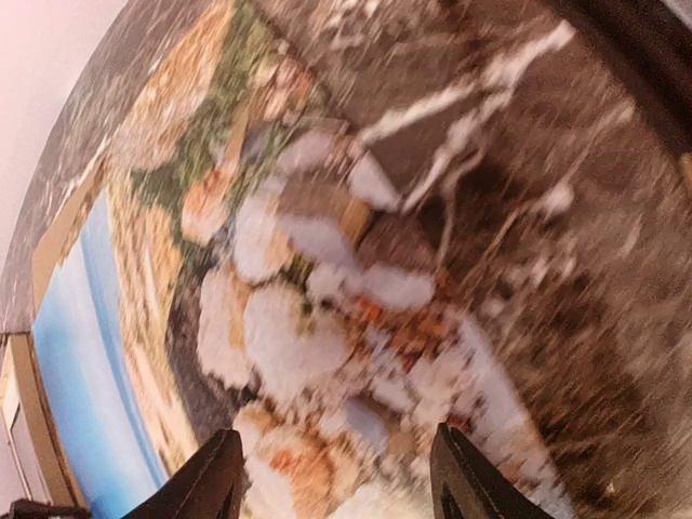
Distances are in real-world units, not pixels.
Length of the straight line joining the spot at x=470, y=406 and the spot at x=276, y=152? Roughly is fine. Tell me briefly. approx 11 centimeters
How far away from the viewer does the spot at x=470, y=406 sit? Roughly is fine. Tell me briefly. Approximately 9 centimeters.
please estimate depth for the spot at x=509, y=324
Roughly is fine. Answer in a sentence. It's about 9 centimeters away.
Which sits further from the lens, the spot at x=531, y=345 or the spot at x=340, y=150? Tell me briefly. The spot at x=340, y=150, I'd say.
